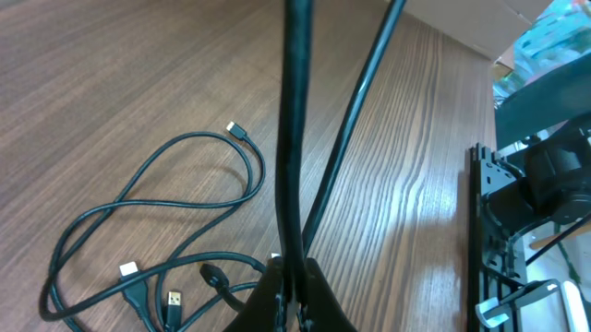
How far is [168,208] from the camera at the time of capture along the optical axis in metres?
0.329

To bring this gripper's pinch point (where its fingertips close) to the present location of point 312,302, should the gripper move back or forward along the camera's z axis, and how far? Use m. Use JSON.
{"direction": "back", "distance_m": 0.031}

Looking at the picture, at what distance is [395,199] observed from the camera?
431 mm

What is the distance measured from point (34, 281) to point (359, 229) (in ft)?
1.107

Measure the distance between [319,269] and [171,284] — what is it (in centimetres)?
26.0

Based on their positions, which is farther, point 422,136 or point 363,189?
point 422,136

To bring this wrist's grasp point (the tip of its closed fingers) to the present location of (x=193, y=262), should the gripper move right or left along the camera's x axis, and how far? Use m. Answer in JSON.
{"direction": "left", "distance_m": 0.104}

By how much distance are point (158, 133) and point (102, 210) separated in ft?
0.376

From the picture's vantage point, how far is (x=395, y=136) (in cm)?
50.4

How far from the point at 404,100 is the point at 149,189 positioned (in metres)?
0.460

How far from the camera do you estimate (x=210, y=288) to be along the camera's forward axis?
29.9cm

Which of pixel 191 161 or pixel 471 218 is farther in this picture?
pixel 471 218

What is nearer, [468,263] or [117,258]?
[117,258]

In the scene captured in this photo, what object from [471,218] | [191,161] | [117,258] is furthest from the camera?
[471,218]

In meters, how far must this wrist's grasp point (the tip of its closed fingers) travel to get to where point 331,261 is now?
0.271

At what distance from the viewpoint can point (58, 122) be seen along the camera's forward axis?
1.133 ft

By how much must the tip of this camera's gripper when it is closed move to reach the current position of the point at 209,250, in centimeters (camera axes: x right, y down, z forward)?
(-9.2, 5.5, 22.3)

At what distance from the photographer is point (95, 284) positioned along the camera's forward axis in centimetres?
27.3

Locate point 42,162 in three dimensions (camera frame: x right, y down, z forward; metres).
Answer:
(-0.270, -0.004, 0.316)

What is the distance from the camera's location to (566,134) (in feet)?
1.136

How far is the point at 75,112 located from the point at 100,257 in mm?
188

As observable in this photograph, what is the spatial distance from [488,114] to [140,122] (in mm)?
660

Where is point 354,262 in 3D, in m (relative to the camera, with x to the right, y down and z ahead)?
(0.070, 0.115, 0.360)

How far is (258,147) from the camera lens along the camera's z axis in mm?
409

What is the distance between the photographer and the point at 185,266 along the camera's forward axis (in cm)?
30.3

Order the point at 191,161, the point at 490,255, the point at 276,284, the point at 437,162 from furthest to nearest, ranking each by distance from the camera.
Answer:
1. the point at 437,162
2. the point at 490,255
3. the point at 191,161
4. the point at 276,284

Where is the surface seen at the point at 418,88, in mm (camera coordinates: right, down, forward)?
(248, -157, 603)
